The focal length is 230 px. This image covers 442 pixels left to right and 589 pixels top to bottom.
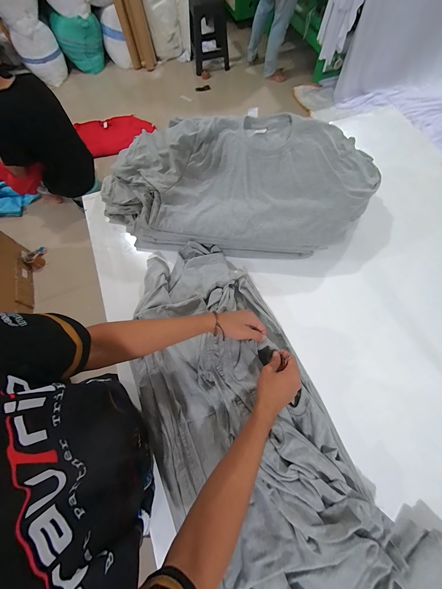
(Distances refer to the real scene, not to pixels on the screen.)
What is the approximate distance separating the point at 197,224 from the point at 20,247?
163.1 cm

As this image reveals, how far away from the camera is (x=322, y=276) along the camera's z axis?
2.163 ft

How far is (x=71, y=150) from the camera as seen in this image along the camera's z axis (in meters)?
1.524

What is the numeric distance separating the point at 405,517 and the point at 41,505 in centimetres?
63.5

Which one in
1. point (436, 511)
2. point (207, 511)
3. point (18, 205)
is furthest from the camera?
point (18, 205)

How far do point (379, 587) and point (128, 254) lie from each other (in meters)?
0.891

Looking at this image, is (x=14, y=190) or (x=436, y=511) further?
(x=14, y=190)

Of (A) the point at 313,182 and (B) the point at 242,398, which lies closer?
(B) the point at 242,398

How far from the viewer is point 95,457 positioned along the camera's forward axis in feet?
1.022

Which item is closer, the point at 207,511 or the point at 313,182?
the point at 207,511

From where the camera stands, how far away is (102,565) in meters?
0.236

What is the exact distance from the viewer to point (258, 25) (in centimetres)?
188.1

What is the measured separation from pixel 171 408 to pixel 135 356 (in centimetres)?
15.3

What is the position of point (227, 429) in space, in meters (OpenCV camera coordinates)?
(0.013, 0.285, 0.490)

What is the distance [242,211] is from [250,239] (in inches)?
2.93

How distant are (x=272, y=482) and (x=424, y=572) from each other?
29.0cm

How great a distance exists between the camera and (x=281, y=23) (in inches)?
73.59

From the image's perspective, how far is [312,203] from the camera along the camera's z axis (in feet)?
1.960

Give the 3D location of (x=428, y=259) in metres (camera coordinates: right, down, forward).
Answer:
(0.604, -0.102, 0.676)

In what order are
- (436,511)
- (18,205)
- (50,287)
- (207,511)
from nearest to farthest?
(207,511) < (436,511) < (50,287) < (18,205)

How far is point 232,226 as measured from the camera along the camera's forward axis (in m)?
0.610

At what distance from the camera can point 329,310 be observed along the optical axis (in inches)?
24.83

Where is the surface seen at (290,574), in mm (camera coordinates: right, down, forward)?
(124, 499, 414)
